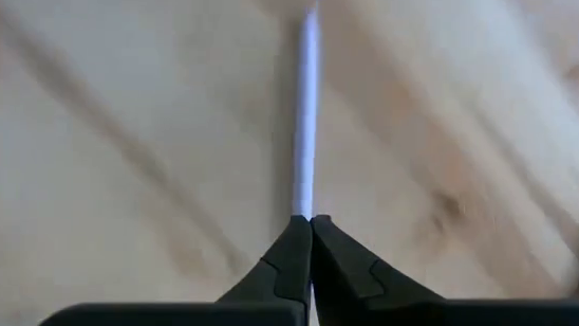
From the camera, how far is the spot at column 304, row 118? 0.156m
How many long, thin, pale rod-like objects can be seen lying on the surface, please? Just one
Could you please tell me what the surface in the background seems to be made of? Wood
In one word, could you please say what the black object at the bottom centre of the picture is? Gripper
